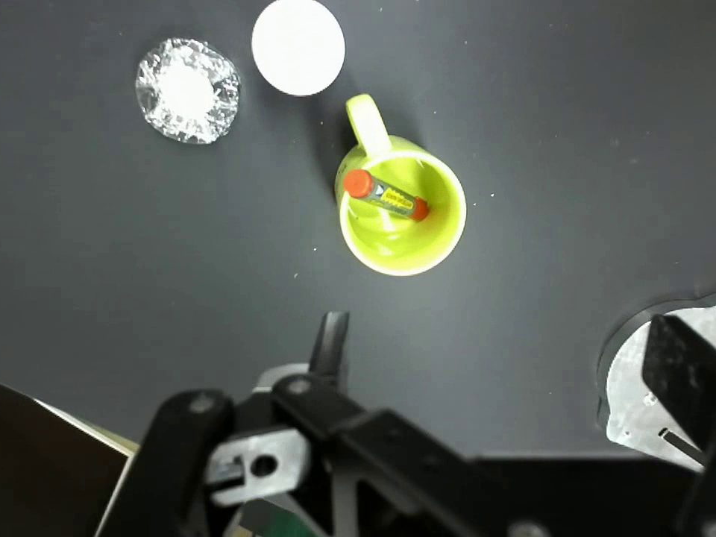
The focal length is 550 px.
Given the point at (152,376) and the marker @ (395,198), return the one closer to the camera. Should be the marker @ (395,198).
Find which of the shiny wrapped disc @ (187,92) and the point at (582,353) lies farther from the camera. The more distant is the point at (582,353).
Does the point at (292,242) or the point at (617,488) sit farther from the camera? The point at (292,242) sits farther back.
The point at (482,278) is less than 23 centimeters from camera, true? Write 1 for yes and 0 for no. 0
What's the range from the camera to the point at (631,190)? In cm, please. It's 47.8 centimeters away.
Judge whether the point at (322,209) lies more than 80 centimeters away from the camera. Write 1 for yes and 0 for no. 0
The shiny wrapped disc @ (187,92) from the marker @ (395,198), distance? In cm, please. It's about 16.7 centimeters.
